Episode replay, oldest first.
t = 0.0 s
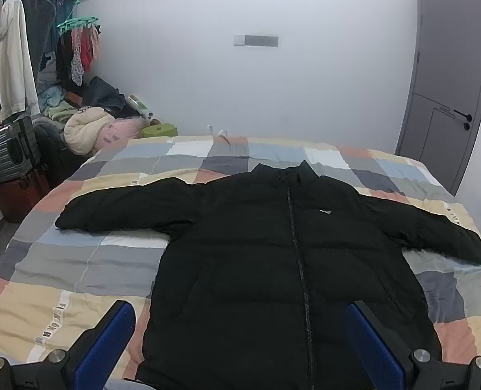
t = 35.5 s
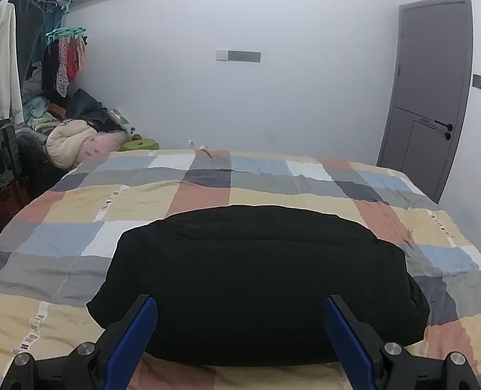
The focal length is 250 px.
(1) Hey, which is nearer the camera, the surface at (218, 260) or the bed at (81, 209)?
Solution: surface at (218, 260)
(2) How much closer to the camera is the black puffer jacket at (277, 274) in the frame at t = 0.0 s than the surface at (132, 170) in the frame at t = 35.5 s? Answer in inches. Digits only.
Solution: 20.0
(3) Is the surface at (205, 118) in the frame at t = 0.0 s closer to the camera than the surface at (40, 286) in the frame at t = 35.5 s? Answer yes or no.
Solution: No
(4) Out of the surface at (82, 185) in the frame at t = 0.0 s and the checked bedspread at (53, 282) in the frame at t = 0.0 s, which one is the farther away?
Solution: surface at (82, 185) in the frame at t = 0.0 s
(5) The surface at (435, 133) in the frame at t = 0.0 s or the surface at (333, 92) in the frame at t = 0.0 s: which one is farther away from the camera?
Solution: surface at (333, 92) in the frame at t = 0.0 s
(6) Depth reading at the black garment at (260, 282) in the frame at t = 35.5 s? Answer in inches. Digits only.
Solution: 11.7
